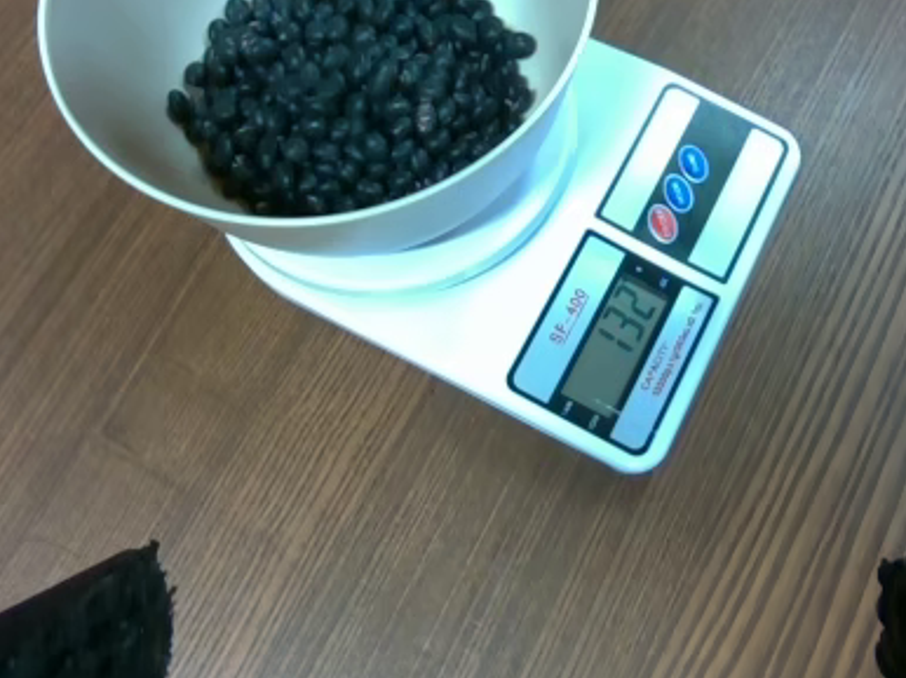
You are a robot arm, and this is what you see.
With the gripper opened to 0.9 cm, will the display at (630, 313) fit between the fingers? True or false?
False.
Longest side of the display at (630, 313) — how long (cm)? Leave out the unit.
5.0
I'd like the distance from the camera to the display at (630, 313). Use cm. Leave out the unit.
28.1
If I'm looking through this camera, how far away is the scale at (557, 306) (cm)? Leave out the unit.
27.9
